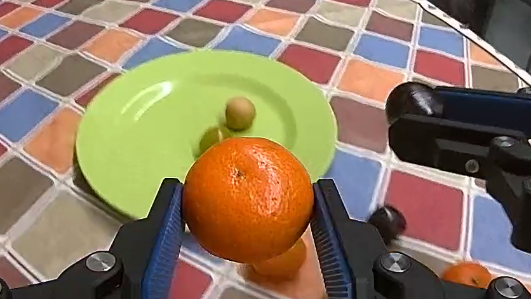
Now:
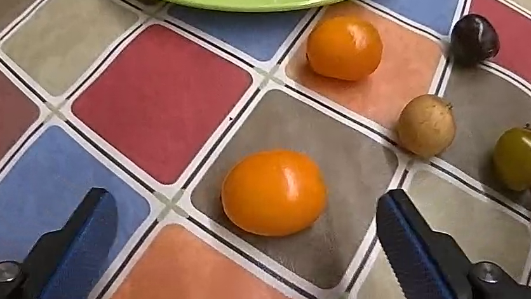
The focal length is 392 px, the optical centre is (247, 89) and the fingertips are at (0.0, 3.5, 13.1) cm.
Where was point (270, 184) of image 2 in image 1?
out of view
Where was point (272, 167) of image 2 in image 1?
out of view
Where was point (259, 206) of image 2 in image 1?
out of view
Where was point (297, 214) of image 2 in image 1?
out of view
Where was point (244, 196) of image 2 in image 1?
out of view
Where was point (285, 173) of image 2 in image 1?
out of view
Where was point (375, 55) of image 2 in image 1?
[302, 253]
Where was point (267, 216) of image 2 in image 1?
out of view
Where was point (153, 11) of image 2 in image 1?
[131, 224]
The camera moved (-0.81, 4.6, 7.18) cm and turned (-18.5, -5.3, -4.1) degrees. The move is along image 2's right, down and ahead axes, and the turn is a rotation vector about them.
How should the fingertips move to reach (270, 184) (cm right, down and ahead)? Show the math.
Match in image 1: out of view, so can't triangulate
Estimated depth ≈ 12.9 cm
Right of the camera = (x - centre x) * depth / focal length = (270 - 247) * 12.9 / 392 = 0.8 cm
Down from the camera = (y - centre y) * depth / focal length = (184 - 89) * 12.9 / 392 = 3.1 cm
From the fingertips = (right, down, depth) - fingertips = (0.8, 3.1, 12.9) - (0.0, 3.5, 13.1) = (0.8, -0.4, -0.2) cm
Between the fingers? yes
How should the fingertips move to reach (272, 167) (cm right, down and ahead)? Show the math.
Match in image 1: out of view, so can't triangulate
Estimated depth ≈ 13.2 cm
Right of the camera = (x - centre x) * depth / focal length = (272 - 247) * 13.2 / 392 = 0.8 cm
Down from the camera = (y - centre y) * depth / focal length = (167 - 89) * 13.2 / 392 = 2.6 cm
From the fingertips = (right, down, depth) - fingertips = (0.8, 2.6, 13.2) - (0.0, 3.5, 13.1) = (0.8, -0.9, 0.1) cm
Between the fingers? yes
